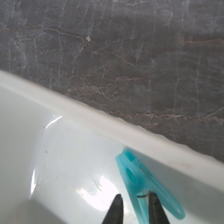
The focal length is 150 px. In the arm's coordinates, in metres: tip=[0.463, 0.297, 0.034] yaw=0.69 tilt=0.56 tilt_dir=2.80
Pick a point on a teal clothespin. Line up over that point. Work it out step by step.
Teal clothespin: pixel (131, 174)
Spot straight below the gripper: (136, 199)
Error right in the picture: about -0.004 m
Error up in the picture: about 0.016 m
Picture right, in the arm's axes = (cos(yaw), sin(yaw)) = (cos(0.69), sin(0.69)) = (0.771, 0.637)
Picture up, in the arm's axes = (-sin(yaw), cos(yaw)) = (-0.637, 0.771)
Move = error right * picture right + error up * picture up = -0.004 * (0.771, 0.637) + 0.016 * (-0.637, 0.771) = (-0.013, 0.010) m
New position = tip + move = (0.463, 0.297) + (-0.013, 0.010) = (0.450, 0.307) m
Length of the move = sqrt((-0.013)^2 + 0.010^2) = 0.016 m
Lined up before moving (within 0.02 m)? 0.016 < 0.02, so yes
